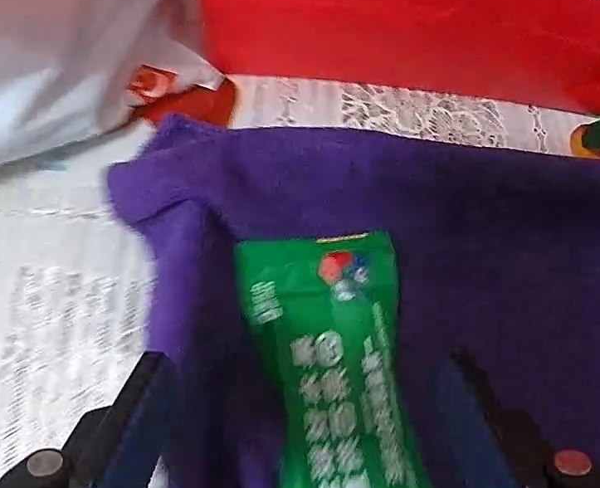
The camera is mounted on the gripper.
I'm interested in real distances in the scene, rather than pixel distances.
Prompt: Let me check the distance from the point at 537,67 to the point at 182,120.
Response: 0.155 metres.

Prompt: Report the depth value at the point at 537,67.
Response: 0.202 metres.

Prompt: Where along the depth axis is the point at 280,323, counting from the camera?
Response: 0.169 metres.

Prompt: Depth estimate for the point at 524,65, please.
Response: 0.203 metres.

Prompt: Is distance camera to the point at 357,313 smaller than 0.1 metres?
Response: No.

Prompt: Looking at this photo, what's the depth of the point at 221,17?
Response: 0.197 metres.

Prompt: Is the point at 408,352 more distant from the camera than 0.1 metres?
Response: Yes.

Prompt: Camera-to-point at 182,120 range?
Response: 0.183 metres.

